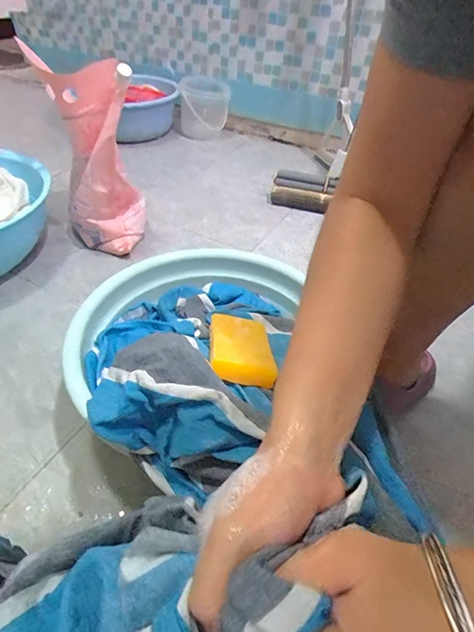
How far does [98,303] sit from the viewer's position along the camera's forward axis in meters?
0.504

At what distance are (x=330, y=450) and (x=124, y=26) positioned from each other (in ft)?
4.714

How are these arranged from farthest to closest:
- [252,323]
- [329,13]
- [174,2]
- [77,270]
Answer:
[174,2], [329,13], [77,270], [252,323]

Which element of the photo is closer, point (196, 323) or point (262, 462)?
point (262, 462)

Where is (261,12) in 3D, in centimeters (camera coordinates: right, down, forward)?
(6.6, -82.4, 103.7)

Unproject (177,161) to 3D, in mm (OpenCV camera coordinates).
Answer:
(-173, -453, 1114)

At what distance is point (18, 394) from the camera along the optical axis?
21.26 inches

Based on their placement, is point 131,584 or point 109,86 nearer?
point 131,584

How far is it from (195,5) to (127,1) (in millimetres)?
216

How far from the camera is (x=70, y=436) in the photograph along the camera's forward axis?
0.490 meters

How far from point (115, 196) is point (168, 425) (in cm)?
54.9

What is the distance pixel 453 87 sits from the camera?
0.235 meters

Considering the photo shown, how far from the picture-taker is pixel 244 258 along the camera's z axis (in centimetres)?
59.4

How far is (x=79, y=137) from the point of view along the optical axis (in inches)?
27.81

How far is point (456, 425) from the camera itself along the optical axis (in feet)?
1.710

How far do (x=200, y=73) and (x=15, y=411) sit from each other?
3.771 feet

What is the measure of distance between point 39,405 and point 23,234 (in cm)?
34.2

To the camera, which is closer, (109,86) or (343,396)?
(343,396)

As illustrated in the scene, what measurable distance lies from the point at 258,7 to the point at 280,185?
1.737 feet

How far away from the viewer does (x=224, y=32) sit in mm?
1124

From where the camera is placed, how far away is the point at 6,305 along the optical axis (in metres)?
0.676

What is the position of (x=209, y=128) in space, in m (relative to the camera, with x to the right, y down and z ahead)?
(-0.093, -0.626, 1.274)

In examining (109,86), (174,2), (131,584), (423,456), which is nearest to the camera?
(131,584)
